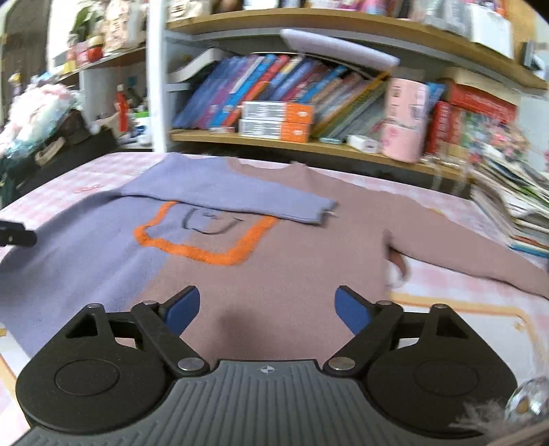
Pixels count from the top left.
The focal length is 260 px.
The z-distance from the camera to the surface at x=469, y=190 is 40.7 centimetres.
From the viewpoint of this photo, the surface at x=143, y=298 is 17.7 centimetres away.
Taking depth into account, the pink sleeve at x=480, y=257 and the surface at x=383, y=244 are 14.5 centimetres apart.
The distance from the camera to the pink sleeve at x=480, y=257 comes out to 23.7 centimetres.
The depth of the surface at x=226, y=140 is 54.3 centimetres.
